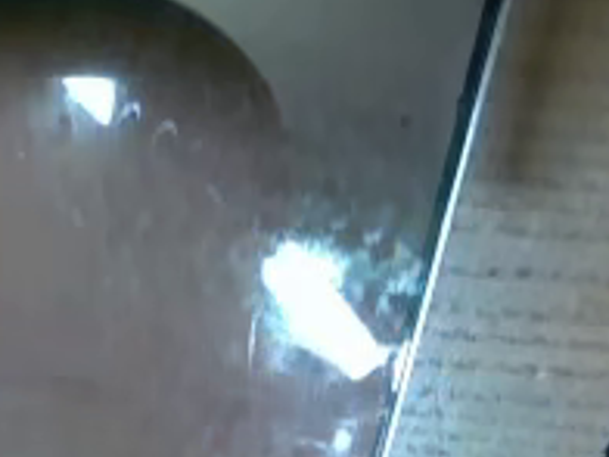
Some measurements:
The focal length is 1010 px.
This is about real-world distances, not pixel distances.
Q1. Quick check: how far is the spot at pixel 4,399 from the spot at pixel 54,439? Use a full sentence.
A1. Taking depth into account, the spot at pixel 4,399 and the spot at pixel 54,439 are 8mm apart.

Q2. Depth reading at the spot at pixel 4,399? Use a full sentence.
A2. From the viewpoint of this photo, the spot at pixel 4,399 is 113mm away.

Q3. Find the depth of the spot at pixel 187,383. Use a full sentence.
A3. Along the camera's viewing axis, the spot at pixel 187,383 is 115mm out.

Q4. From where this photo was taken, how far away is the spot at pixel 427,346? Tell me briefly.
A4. The depth of the spot at pixel 427,346 is 128mm.

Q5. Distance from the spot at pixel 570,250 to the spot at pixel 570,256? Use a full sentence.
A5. distance from the spot at pixel 570,256 to the spot at pixel 570,250 is roughly 1mm

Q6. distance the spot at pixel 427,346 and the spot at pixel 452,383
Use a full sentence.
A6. A string stretched from the spot at pixel 427,346 to the spot at pixel 452,383 would measure 7mm.

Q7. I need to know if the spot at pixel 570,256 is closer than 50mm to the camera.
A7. nope

